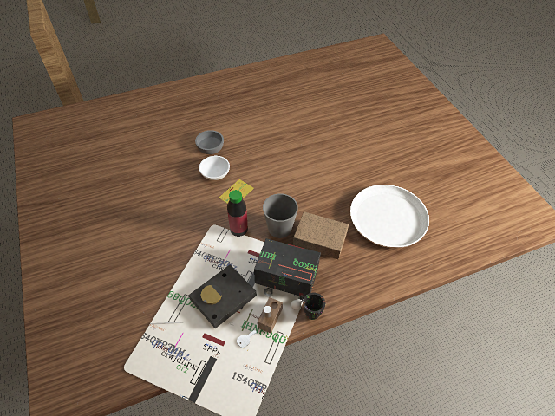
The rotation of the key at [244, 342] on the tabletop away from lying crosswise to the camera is 40°.
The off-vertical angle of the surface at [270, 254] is 90°.
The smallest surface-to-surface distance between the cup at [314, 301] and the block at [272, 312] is 4.6 centimetres.
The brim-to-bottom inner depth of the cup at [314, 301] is 5.3 centimetres.
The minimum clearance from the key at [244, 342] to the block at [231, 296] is 5.1 centimetres.
